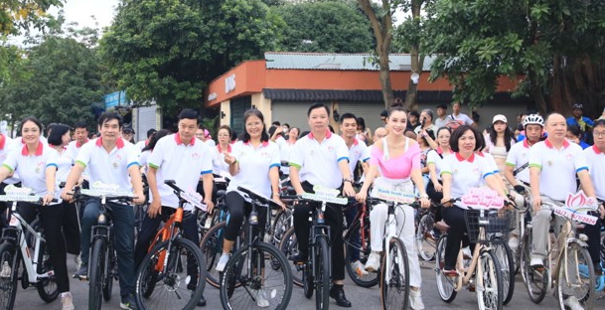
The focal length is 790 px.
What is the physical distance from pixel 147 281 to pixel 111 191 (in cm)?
97

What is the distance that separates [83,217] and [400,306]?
9.42 feet

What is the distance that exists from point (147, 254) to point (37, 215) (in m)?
1.44

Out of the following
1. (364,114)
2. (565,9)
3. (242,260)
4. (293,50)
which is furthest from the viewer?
(293,50)

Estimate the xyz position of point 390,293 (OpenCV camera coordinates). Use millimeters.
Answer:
(761, 1195, 6857)

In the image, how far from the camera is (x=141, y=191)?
22.8ft

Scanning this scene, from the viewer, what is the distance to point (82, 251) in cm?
737

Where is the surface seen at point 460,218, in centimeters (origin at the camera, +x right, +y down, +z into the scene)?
(144, 58, 732)

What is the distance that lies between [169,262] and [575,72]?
15009 millimetres

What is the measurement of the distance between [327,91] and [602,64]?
34.3 feet

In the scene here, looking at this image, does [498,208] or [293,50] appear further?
[293,50]

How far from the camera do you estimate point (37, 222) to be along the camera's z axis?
301 inches

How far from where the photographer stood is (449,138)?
802 cm

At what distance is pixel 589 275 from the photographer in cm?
671

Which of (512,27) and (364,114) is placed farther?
(364,114)

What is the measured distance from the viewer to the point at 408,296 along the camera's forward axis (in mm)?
6797

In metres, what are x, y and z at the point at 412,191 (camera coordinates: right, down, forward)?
(1.01, 0.33, 7.31)

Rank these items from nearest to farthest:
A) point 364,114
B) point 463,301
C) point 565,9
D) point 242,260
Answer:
point 242,260 → point 463,301 → point 565,9 → point 364,114

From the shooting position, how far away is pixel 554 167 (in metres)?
7.85

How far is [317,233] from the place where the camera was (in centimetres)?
692

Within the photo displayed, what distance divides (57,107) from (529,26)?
3428 centimetres

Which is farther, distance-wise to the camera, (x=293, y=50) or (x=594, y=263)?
(x=293, y=50)

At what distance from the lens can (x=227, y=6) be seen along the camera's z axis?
1350 inches
